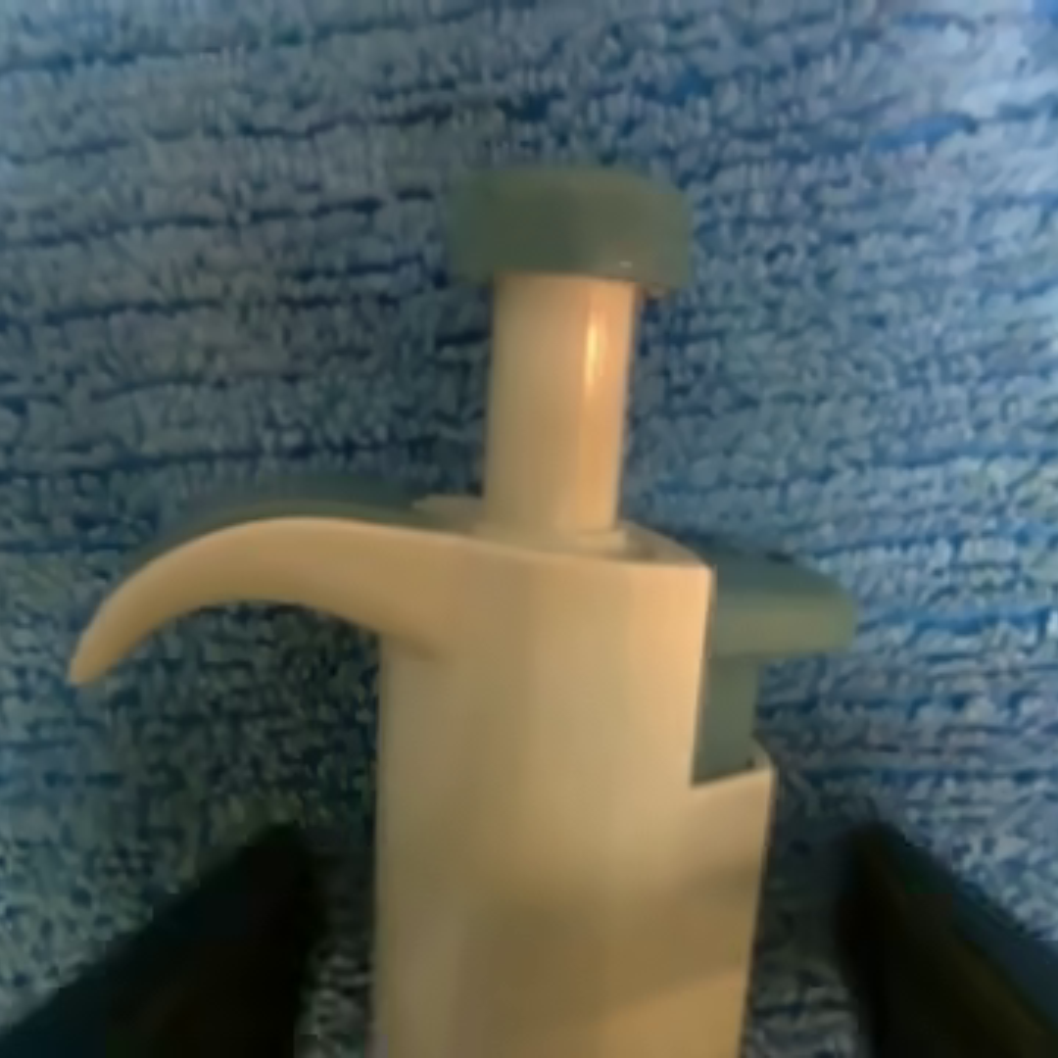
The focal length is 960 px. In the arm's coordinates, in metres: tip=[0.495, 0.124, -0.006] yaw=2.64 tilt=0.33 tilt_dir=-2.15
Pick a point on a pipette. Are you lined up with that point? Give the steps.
Pipette: at (562, 794)
Spot straight below the gripper: (558, 885)
Offset right in the picture ~ 0.001 m
Offset up in the picture ~ 0.021 m
Picture right, in the arm's axes = (cos(yaw), sin(yaw)) = (cos(2.64), sin(2.64)) = (-0.877, 0.481)
Picture up, in the arm's axes = (-sin(yaw), cos(yaw)) = (-0.481, -0.877)
Move = offset right * picture right + offset up * picture up = 0.001 * (-0.877, 0.481) + 0.021 * (-0.481, -0.877) = (-0.011, -0.018) m
New position = tip + move = (0.495, 0.124) + (-0.011, -0.018) = (0.484, 0.106) m
Distance to move = sqrt((-0.011)**2 + (-0.018)**2) = 0.021 m
Lined up (within 0.02 m)? 0.021 >= 0.02, so no
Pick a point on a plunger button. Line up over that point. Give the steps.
Plunger button: at (568, 227)
Spot straight below the gripper: (558, 885)
Offset right in the picture ~ 0.001 m
Offset up in the picture ~ 0.061 m
Picture right, in the arm's axes = (cos(yaw), sin(yaw)) = (cos(2.64), sin(2.64)) = (-0.877, 0.481)
Picture up, in the arm's axes = (-sin(yaw), cos(yaw)) = (-0.481, -0.877)
Move = offset right * picture right + offset up * picture up = 0.001 * (-0.877, 0.481) + 0.061 * (-0.481, -0.877) = (-0.030, -0.053) m
New position = tip + move = (0.495, 0.124) + (-0.030, -0.053) = (0.465, 0.071) m
Distance to move = sqrt((-0.030)**2 + (-0.053)**2) = 0.061 m
Lined up already (within 0.02 m)? 0.061 >= 0.02, so no
